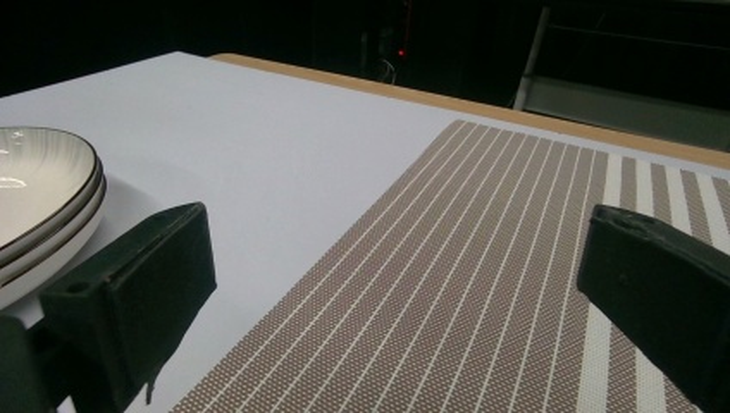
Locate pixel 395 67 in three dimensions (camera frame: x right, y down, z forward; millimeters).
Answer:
(166, -729, 1945)

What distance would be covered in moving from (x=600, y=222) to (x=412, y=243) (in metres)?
0.167

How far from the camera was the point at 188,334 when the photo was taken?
19.0 cm

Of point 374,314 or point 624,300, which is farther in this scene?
point 374,314

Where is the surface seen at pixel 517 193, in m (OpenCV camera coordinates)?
(0.120, -0.011, 0.291)

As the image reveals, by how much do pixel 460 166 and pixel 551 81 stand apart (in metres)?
1.414

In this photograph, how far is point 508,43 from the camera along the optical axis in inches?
60.67

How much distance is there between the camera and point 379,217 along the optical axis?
0.879 feet

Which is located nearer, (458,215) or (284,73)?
(458,215)

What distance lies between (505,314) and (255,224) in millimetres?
170

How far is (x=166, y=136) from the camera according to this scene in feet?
1.214

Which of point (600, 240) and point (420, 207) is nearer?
point (600, 240)

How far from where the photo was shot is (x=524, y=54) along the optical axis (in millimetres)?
1519

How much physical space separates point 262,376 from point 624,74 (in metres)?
1.615

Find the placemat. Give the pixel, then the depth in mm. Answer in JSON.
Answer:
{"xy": [482, 284], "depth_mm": 216}

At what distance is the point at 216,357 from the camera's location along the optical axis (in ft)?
0.591

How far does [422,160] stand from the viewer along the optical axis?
33.4 cm

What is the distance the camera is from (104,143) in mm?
356
